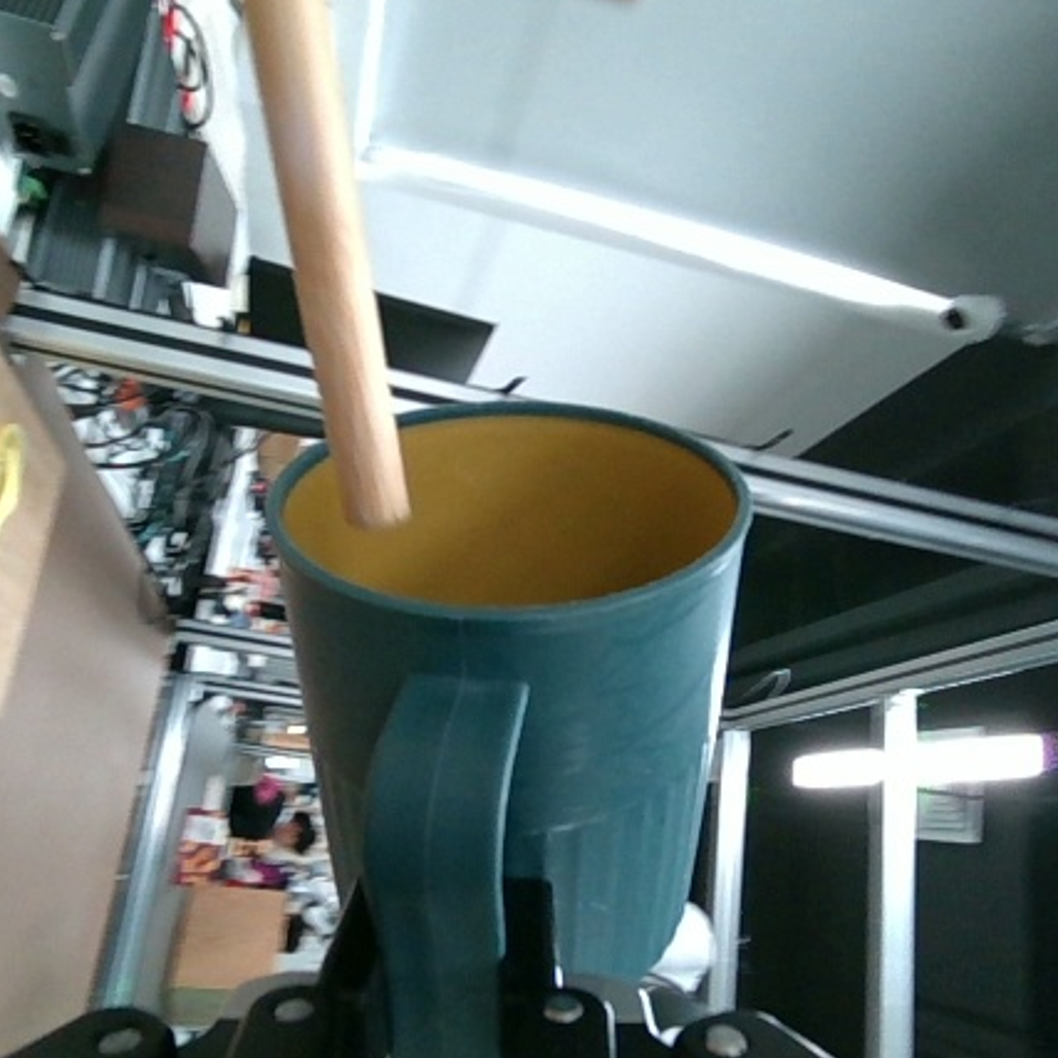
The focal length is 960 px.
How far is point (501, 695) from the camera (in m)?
0.124
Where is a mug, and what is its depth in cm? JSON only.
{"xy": [511, 655], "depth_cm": 12.3}
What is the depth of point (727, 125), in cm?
254.1
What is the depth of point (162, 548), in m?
1.487
